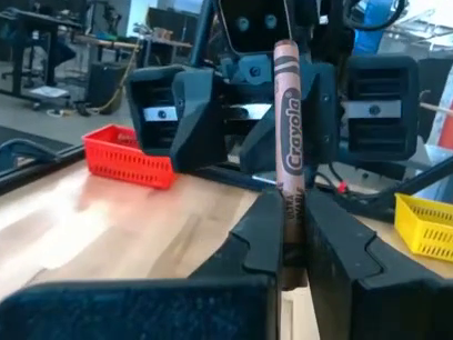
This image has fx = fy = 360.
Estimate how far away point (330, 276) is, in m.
0.070
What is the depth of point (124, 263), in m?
0.358
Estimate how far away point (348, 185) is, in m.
0.651
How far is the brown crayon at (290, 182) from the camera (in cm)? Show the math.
True size ≈ 7.3 cm
Endpoints: (284, 40), (295, 286)
Size in pixels = √((295 - 284)² + (286 - 40)²) = 246 px
Distance = focal length × true size / size in pixels = 360 × 7.3 / 246 = 10.7 cm
